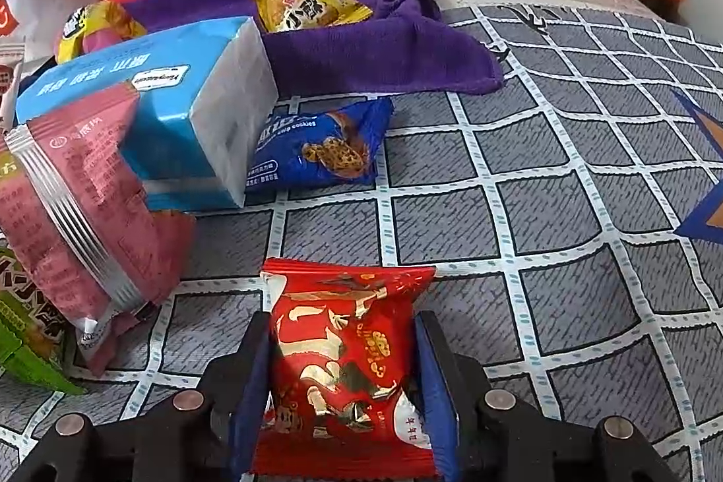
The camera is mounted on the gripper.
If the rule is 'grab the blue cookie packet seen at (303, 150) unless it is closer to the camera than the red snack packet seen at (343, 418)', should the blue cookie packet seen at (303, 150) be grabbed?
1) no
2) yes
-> 2
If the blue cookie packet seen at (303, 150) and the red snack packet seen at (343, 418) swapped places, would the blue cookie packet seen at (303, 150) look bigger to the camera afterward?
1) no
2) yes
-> 2
